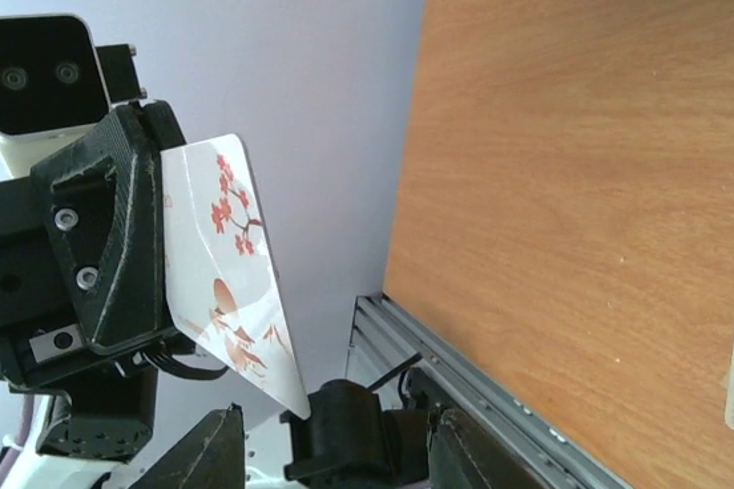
| the white card @ column 225, row 304 distance from fingertips | 44 millimetres. |
